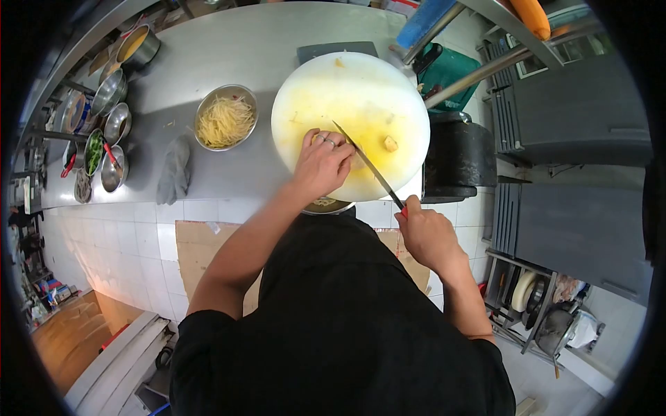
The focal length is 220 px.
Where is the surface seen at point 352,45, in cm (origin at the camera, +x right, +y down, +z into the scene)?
(5.2, -46.6, 45.8)

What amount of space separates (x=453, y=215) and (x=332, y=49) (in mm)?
1543

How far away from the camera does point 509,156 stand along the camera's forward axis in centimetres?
129.0

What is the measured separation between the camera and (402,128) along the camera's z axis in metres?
0.443

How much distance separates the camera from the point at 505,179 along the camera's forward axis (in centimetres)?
121.7

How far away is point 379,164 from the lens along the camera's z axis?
454 millimetres

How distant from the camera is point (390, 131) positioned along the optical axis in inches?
17.40

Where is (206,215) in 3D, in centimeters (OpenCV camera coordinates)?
(-85.2, 1.5, 125.0)

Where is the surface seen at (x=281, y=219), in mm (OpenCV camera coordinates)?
(-91, 11, 360)

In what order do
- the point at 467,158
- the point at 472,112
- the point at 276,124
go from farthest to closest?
the point at 472,112
the point at 467,158
the point at 276,124

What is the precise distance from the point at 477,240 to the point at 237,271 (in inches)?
75.67

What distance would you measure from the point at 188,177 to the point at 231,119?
0.205 metres

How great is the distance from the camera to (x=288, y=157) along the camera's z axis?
16.48 inches

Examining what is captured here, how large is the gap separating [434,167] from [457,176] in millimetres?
224

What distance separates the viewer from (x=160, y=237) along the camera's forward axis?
117.8 centimetres

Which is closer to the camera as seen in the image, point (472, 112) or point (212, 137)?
point (212, 137)

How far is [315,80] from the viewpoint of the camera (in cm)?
41.1

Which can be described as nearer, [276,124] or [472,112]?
[276,124]

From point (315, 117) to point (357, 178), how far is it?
6.29 inches

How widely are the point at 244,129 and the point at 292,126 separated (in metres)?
0.143

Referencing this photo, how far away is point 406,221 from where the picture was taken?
34.6 cm

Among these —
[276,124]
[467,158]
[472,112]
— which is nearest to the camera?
[276,124]
